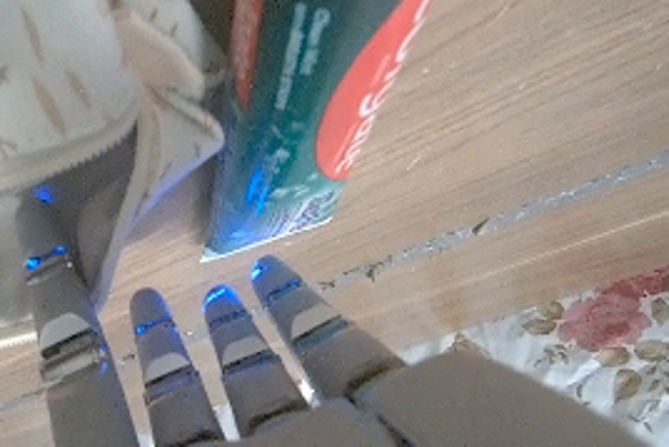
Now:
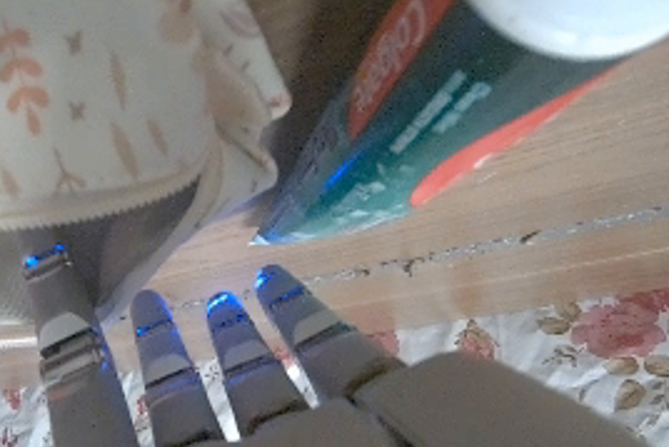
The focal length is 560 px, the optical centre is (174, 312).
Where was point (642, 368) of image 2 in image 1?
[634, 355]
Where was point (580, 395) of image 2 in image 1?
[577, 392]
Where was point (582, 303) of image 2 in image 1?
[563, 300]
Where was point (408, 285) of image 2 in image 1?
[382, 296]
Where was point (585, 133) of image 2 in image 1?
[493, 101]
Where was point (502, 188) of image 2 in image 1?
[437, 172]
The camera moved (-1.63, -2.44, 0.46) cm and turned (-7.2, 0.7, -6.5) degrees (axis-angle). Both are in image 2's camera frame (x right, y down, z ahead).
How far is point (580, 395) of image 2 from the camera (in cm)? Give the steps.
Match in image 1: (577, 392)
Lens distortion: small, but non-square pixels can throw off triangulation
Depth ≈ 46.7 cm
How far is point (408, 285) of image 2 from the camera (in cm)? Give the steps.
Match in image 1: (382, 296)
Lens distortion: small
Without the rotation = (382, 296) rotated by (7.2, -0.7, 6.5) degrees = (381, 249)
Parallax in y = 249 − 285 = -36 px
Pixels from centre = 249 − 312 = -63 px
Depth = (focal length × move down − pixels from centre × move ahead) / parallax = (560 × (-2.44) − (-63) × 0.46) / (-36) = (-1366.4 − (-28.98)) / (-36) = -1337.42 / (-36) = 37.2 cm
